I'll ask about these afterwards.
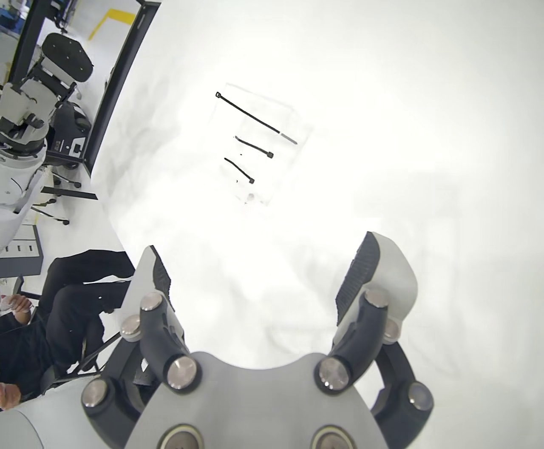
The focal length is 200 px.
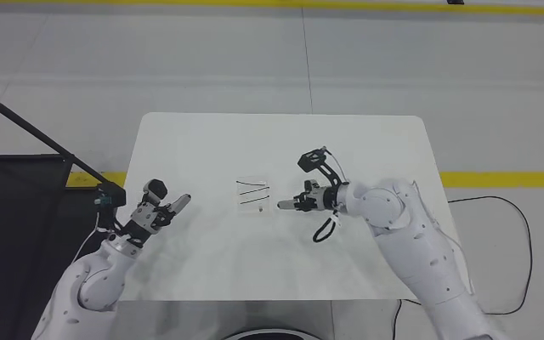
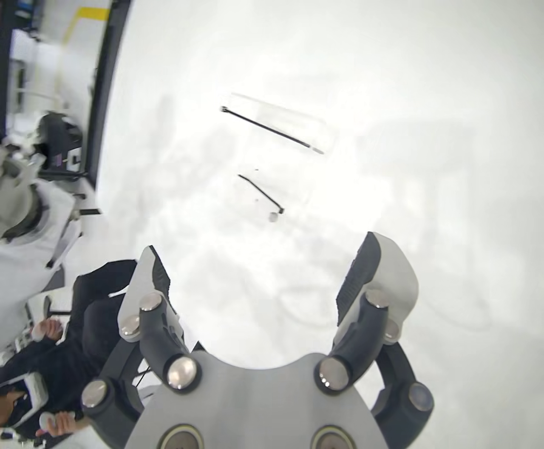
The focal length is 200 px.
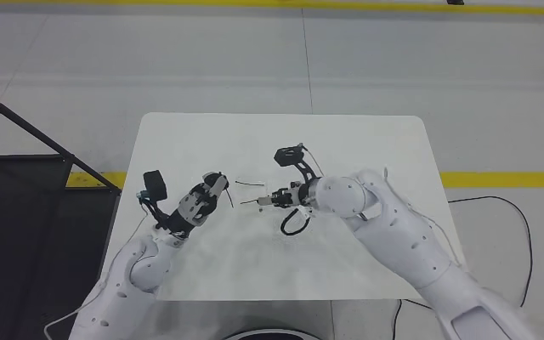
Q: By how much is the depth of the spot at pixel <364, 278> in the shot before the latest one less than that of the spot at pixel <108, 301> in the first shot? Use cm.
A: 77 centimetres
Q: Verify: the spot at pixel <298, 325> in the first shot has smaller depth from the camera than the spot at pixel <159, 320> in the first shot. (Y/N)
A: N
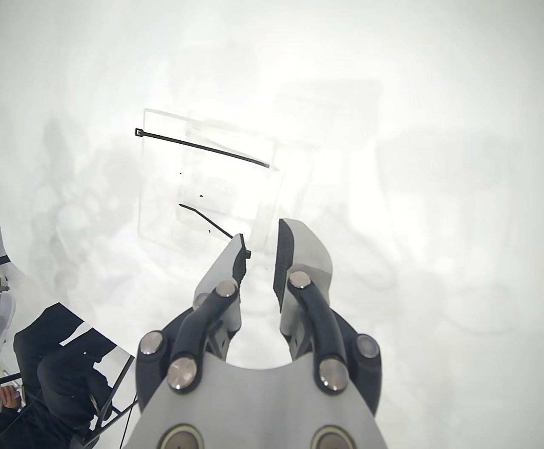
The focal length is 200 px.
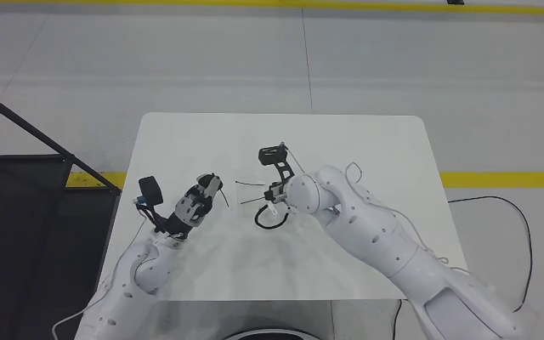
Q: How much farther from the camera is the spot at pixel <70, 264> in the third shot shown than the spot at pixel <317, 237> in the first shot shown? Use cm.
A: 189 centimetres
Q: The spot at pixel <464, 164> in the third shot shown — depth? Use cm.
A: 14 centimetres
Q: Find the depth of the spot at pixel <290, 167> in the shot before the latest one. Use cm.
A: 16 centimetres
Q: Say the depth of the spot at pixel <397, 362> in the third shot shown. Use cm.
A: 7 centimetres
